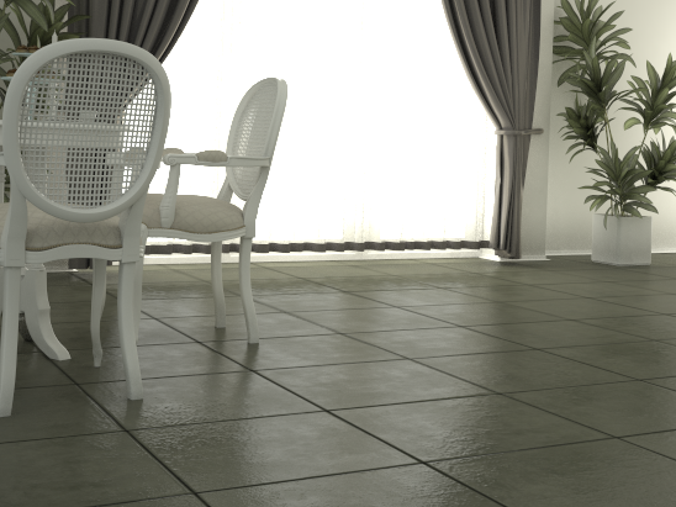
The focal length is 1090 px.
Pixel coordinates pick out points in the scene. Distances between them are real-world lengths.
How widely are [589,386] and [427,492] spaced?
4.32 ft

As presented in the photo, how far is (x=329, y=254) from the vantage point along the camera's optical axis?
7551mm

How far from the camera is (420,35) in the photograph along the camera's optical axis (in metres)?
7.37

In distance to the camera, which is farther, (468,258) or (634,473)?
(468,258)

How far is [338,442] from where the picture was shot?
295cm

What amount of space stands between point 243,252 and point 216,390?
91 cm

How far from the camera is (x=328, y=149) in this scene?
7077 millimetres

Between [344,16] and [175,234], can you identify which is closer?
[175,234]

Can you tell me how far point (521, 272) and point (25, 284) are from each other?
3.88 meters

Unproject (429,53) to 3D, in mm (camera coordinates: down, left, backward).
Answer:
(-1377, -630, -7409)

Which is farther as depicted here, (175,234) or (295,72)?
(295,72)

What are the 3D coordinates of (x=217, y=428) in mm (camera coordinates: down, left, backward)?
(473, 323, -3074)

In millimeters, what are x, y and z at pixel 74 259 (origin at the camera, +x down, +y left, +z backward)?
(25, 1482, -6385)

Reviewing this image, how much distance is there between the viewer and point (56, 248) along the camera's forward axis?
10.6 feet

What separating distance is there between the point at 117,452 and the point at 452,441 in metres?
0.86

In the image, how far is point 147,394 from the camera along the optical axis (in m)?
3.48

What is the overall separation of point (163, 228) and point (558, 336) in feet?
5.74

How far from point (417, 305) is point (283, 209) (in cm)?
176

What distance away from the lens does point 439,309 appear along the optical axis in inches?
213

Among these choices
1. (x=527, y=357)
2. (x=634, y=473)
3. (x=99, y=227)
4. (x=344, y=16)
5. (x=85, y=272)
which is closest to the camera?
(x=634, y=473)

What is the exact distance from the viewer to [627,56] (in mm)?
7870

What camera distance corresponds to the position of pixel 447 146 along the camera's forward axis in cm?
748

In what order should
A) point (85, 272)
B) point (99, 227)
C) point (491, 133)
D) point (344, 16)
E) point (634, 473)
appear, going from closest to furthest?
point (634, 473), point (99, 227), point (85, 272), point (344, 16), point (491, 133)
